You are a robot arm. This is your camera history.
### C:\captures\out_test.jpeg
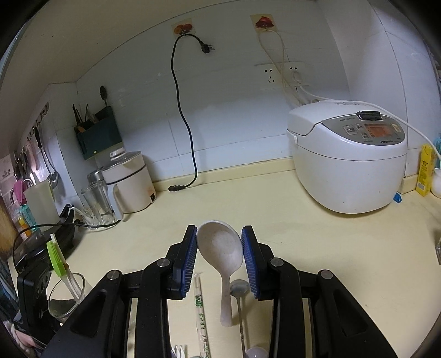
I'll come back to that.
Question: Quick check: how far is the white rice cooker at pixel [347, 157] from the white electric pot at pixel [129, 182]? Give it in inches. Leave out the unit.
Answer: 22.3

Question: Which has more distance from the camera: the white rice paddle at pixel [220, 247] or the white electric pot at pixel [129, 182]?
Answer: white electric pot

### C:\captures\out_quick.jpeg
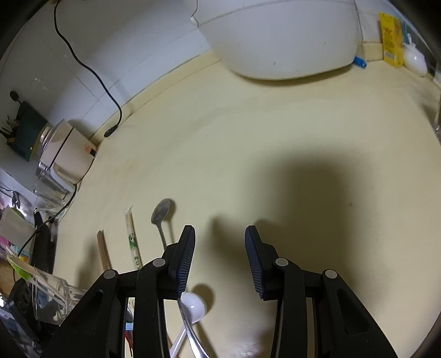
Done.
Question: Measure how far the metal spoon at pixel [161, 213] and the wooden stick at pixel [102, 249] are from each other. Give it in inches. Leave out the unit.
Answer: 5.3

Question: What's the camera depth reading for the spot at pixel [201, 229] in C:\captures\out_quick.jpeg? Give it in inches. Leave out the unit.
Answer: 5.9

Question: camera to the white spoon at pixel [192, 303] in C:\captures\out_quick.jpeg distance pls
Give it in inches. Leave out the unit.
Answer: 4.3

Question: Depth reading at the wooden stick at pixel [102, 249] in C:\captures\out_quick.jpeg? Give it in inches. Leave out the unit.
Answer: 8.0

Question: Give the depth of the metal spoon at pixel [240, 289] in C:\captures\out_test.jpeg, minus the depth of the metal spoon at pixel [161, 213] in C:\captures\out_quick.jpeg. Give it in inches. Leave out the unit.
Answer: 1.3

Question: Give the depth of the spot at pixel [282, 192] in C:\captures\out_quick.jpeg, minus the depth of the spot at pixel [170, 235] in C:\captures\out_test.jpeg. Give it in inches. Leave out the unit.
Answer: -9.9

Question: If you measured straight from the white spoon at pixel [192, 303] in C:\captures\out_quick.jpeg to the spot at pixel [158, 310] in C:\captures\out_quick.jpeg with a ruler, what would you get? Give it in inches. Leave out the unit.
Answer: 3.1

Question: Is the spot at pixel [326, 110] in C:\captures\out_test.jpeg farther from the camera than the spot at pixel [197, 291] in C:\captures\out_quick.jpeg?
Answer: Yes

